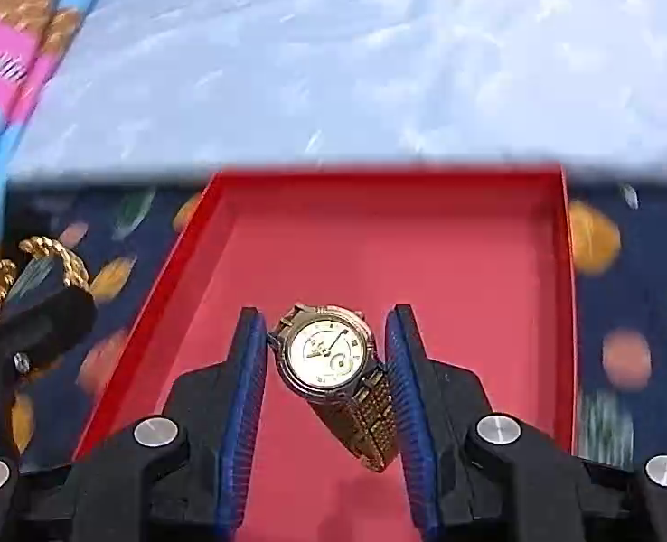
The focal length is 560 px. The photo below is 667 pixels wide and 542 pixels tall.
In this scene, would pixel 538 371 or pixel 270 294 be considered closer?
pixel 538 371

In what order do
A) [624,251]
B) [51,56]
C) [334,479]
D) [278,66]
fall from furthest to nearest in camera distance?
[51,56]
[278,66]
[624,251]
[334,479]

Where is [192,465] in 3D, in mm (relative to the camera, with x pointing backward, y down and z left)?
(-79, 30, 21)

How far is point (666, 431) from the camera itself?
254 mm

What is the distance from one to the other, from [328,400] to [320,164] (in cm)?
28.7

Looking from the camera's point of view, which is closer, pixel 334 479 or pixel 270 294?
pixel 334 479

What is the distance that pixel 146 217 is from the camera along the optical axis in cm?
45.8

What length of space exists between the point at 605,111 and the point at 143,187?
39.4 cm

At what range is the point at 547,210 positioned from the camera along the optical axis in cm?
34.7

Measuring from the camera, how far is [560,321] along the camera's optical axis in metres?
0.302

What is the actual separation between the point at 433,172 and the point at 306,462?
19.2 cm

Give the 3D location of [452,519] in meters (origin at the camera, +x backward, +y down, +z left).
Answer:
(-0.071, 0.035, -0.016)

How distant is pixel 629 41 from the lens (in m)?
0.415

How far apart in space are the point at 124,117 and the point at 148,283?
0.182 meters

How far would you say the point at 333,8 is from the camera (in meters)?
0.539

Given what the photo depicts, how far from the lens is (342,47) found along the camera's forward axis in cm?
48.8

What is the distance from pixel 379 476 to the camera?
0.282 metres

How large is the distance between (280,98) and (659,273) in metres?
0.325

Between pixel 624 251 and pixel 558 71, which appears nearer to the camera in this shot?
pixel 624 251

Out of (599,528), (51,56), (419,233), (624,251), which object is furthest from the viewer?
(51,56)

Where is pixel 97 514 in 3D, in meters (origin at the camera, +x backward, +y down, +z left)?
(-0.065, 0.033, 0.031)

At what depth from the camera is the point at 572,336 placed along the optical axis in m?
0.255

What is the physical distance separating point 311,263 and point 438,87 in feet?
0.576
